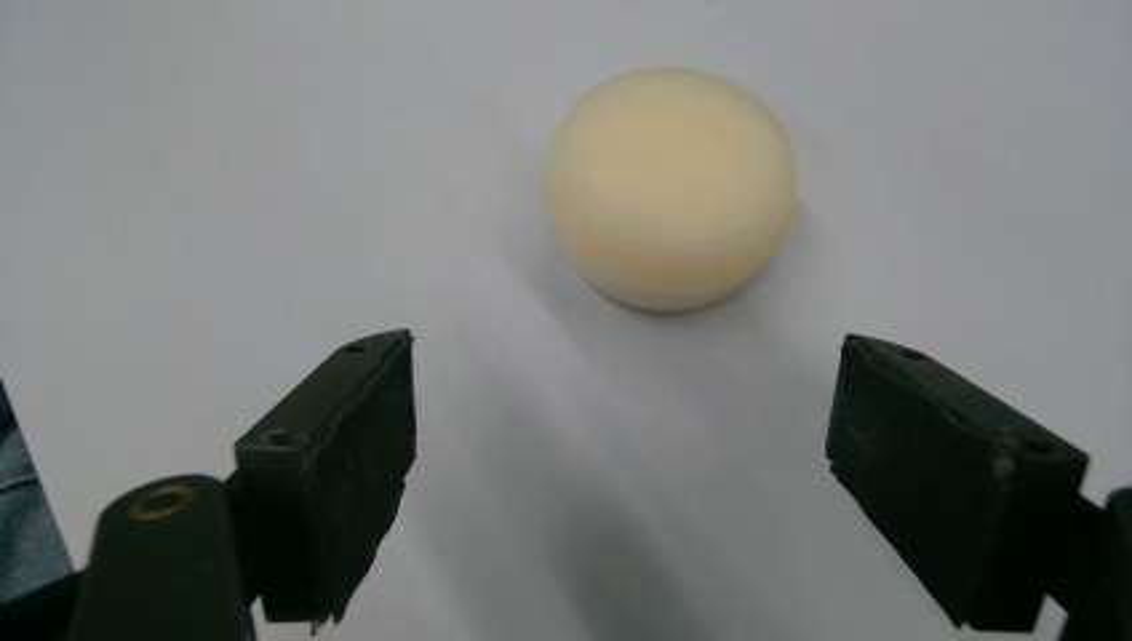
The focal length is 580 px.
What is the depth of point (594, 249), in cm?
14.5
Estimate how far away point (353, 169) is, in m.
0.187
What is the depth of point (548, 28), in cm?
21.4
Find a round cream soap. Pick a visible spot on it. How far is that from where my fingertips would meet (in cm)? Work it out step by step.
Where the fingertips would meet: at (610, 354), depth ≈ 11.2 cm
Round cream soap: at (674, 188), depth ≈ 14.4 cm
Ahead = object depth - fingertip depth = 14.4 - 11.2 = 3.2 cm
Right of the fingertips ≈ 1.8 cm
Down from the fingertips ≈ -3.9 cm
Straight-line distance = sqrt(ahead^2 + right^2 + down^2) = sqrt(3.2^2 + 1.8^2 + (-3.9)^2) = 5.4 cm
